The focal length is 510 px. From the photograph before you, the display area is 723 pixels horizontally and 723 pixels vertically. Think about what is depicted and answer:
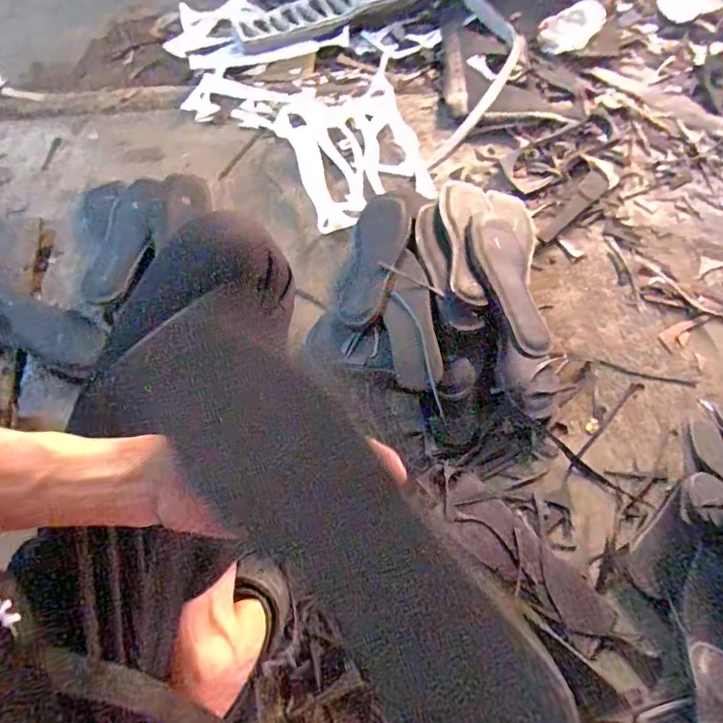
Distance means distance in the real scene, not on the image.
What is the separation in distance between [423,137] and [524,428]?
602mm

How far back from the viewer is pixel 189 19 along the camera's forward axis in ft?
3.611

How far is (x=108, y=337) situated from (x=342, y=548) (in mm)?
471

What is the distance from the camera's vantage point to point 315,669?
57.1 cm

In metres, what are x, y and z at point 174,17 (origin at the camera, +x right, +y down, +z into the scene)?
(-0.409, -0.753, 1.118)

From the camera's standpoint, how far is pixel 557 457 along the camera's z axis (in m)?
0.713

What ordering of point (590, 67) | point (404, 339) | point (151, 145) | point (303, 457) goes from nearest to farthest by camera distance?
point (303, 457), point (404, 339), point (151, 145), point (590, 67)

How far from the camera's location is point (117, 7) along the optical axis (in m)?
1.262

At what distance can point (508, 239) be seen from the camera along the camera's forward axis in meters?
0.764

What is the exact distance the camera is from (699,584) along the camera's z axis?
2.016 ft

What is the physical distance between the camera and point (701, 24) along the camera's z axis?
1.140 meters

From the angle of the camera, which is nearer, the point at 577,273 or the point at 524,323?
the point at 524,323

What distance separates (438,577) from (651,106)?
1031 mm

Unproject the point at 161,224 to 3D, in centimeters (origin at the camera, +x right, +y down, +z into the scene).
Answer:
(-33.3, -22.8, 85.2)

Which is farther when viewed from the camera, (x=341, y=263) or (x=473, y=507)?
(x=341, y=263)

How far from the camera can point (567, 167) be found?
37.98 inches

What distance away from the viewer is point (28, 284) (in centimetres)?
77.7

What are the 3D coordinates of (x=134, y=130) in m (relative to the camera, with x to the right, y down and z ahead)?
(-0.420, -0.428, 0.945)

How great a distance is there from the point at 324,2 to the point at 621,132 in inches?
26.80

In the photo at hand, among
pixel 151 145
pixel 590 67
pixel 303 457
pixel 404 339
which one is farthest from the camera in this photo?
pixel 590 67

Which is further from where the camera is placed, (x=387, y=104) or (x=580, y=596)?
(x=387, y=104)

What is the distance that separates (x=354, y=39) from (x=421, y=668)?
3.853 ft

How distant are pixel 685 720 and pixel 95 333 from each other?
89.4 centimetres
